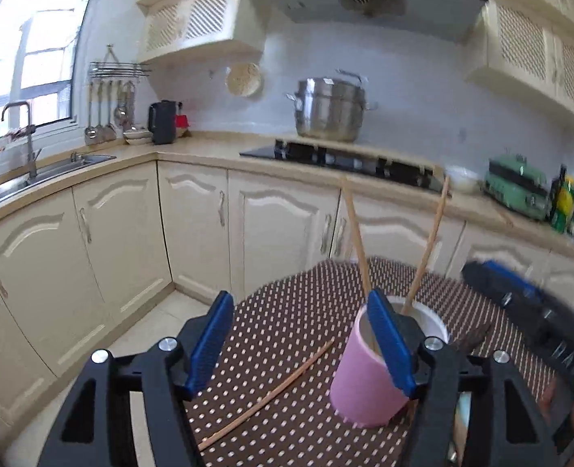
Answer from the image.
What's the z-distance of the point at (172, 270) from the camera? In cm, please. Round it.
~126 cm
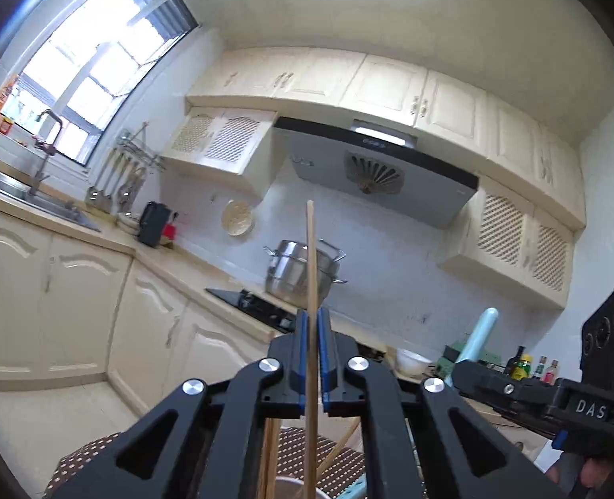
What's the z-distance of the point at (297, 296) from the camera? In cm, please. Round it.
~96 cm
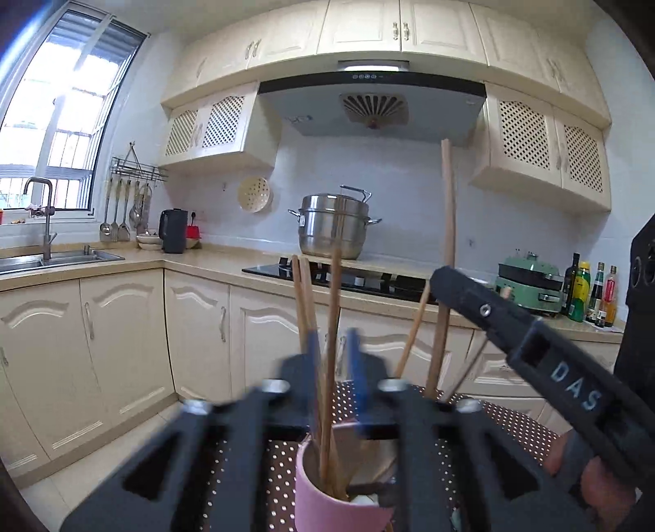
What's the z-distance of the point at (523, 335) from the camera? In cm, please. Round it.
~7 cm
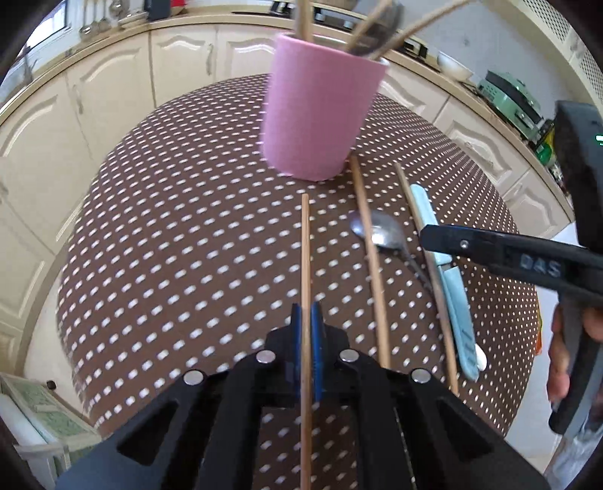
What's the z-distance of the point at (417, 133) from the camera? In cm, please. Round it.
~30 cm
